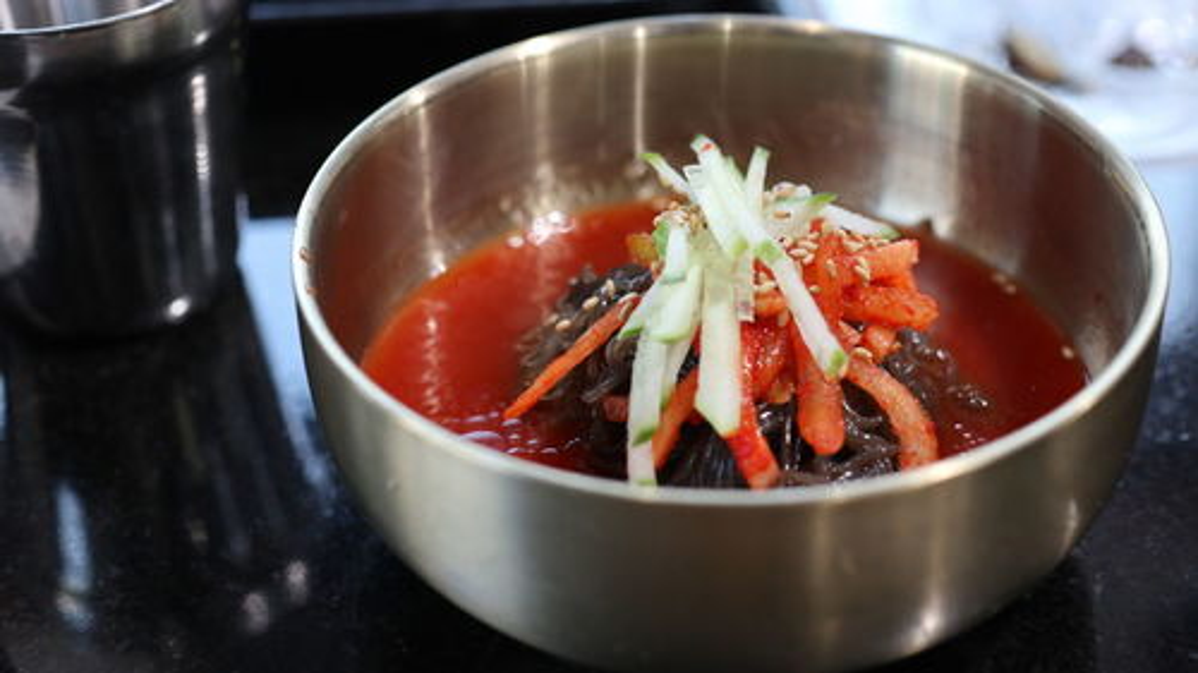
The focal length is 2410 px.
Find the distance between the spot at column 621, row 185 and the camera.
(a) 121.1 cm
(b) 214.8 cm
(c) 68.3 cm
(c) 68.3 cm
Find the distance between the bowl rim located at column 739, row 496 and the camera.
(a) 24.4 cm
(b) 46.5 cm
(b) 46.5 cm
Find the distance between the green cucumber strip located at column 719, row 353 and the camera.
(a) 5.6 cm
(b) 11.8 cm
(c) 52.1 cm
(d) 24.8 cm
(c) 52.1 cm
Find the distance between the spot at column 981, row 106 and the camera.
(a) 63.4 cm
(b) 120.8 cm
(a) 63.4 cm
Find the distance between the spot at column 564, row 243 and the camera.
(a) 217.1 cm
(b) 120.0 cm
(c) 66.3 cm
(c) 66.3 cm
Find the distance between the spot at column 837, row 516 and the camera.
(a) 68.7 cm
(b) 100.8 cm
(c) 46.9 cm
(c) 46.9 cm
